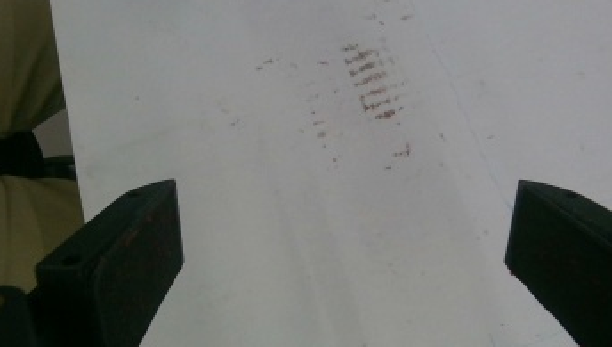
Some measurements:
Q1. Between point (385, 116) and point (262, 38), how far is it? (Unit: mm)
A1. Roughly 121 mm.

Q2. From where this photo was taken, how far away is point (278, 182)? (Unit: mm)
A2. Roughly 288 mm.

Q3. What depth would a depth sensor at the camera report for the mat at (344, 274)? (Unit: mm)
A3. Roughly 271 mm.

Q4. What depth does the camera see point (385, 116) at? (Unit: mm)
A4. Roughly 306 mm.

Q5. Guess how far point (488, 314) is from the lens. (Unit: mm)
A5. Roughly 267 mm.

